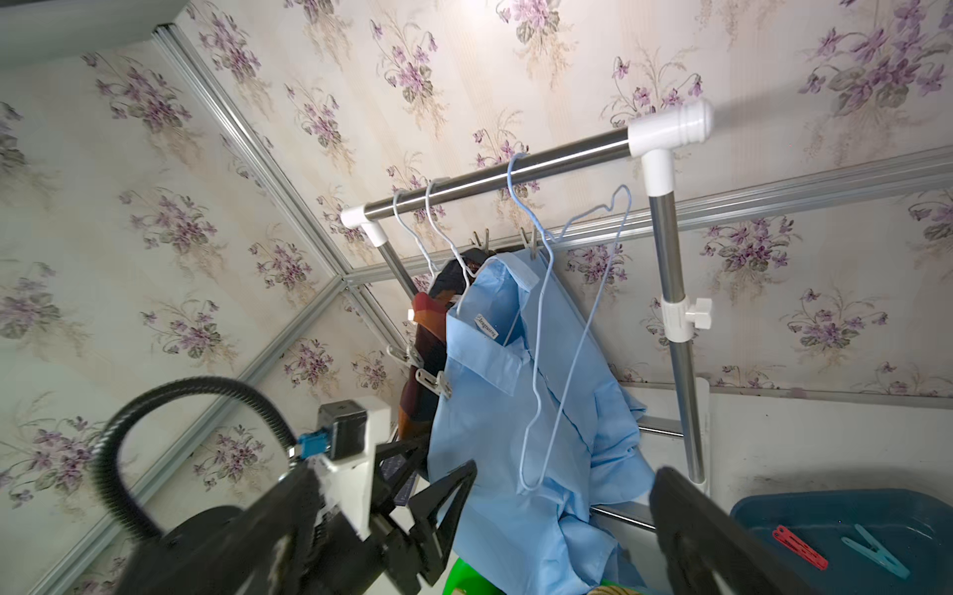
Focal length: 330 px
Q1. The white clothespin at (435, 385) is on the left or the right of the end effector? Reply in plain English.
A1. Easy: left.

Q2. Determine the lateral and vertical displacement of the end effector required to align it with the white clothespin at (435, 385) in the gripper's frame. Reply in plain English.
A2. In the gripper's own frame, pointing the fingers straight at the white clothespin at (435, 385) calls for a shift of 0.051m to the left and 0.156m down.

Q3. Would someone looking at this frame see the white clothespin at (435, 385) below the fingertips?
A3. No.

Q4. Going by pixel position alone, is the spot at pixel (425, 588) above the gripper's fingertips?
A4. No.

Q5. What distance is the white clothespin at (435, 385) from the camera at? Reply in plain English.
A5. The camera is 0.363m from the white clothespin at (435, 385).

